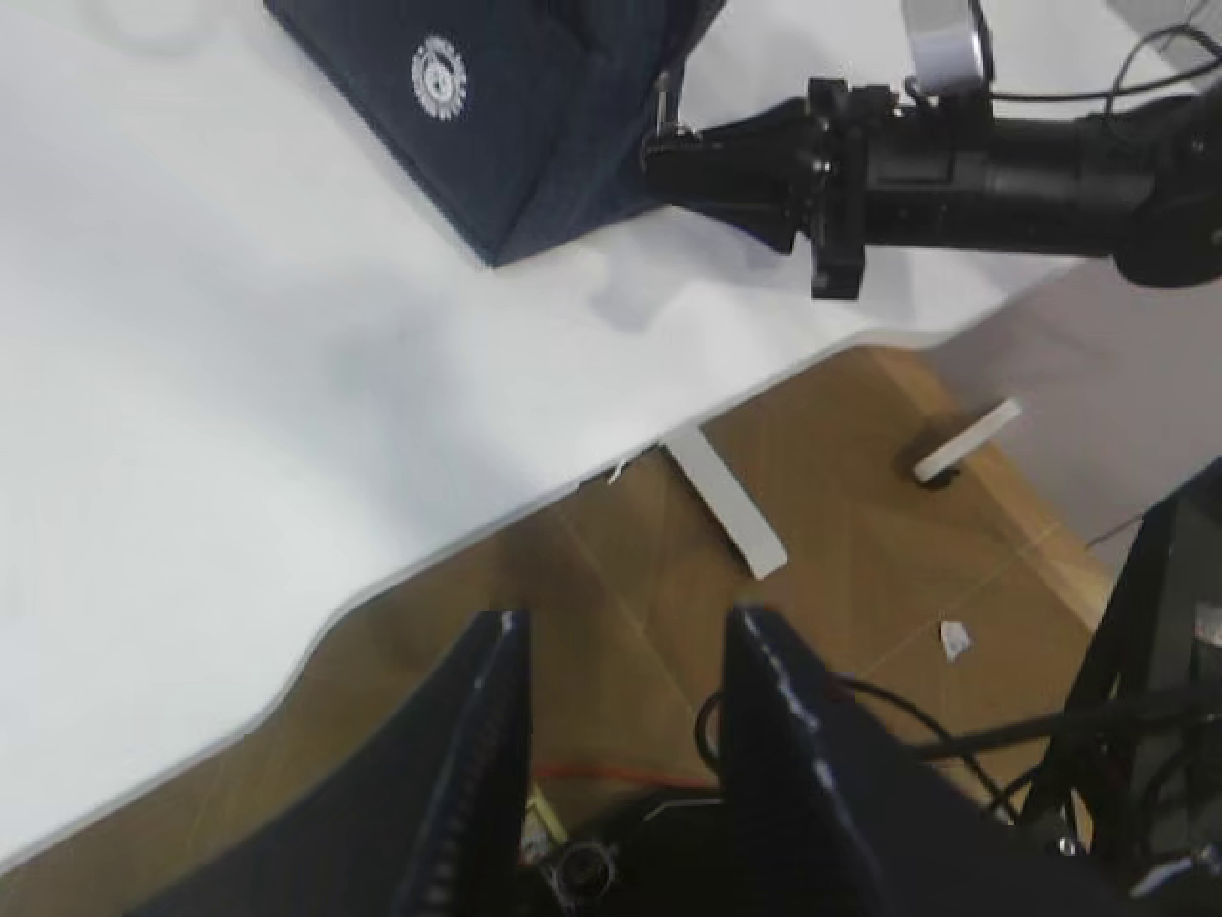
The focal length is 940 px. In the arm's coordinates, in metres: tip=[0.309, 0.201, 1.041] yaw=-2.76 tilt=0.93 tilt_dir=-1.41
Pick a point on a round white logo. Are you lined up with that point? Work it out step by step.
Round white logo: pixel (440, 71)
Where the gripper would land if lowered straight down: (411, 870)
Error right in the image ~ -0.033 m (measured parallel to the ground, though from here the point appears right of the landing spot)
Error up in the image ~ 0.321 m
Image right, in the arm's axes = (cos(yaw), sin(yaw)) = (cos(-2.76), sin(-2.76)) = (-0.928, -0.372)
Image up, in the arm's axes = (-sin(yaw), cos(yaw)) = (0.372, -0.928)
Move = error right * image right + error up * image up = -0.033 * (-0.928, -0.372) + 0.321 * (0.372, -0.928) = (0.150, -0.286) m
New position = tip + move = (0.309, 0.201) + (0.150, -0.286) = (0.459, -0.085) m
Distance to move = sqrt(0.150**2 + (-0.286)**2) = 0.323 m
Lined up (within 0.02 m)? 0.323 >= 0.02, so no
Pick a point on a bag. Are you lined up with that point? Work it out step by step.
Bag: pixel (516, 106)
Where the gripper would land if lowered straight down: (411, 870)
Error right in the image ~ 0.002 m
Error up in the image ~ 0.295 m
Image right, in the arm's axes = (cos(yaw), sin(yaw)) = (cos(-2.76), sin(-2.76)) = (-0.928, -0.372)
Image up, in the arm's axes = (-sin(yaw), cos(yaw)) = (0.372, -0.928)
Move = error right * image right + error up * image up = 0.002 * (-0.928, -0.372) + 0.295 * (0.372, -0.928) = (0.108, -0.275) m
New position = tip + move = (0.309, 0.201) + (0.108, -0.275) = (0.417, -0.074) m
Distance to move = sqrt(0.108**2 + (-0.275)**2) = 0.295 m
Lined up (within 0.02 m)? 0.295 >= 0.02, so no
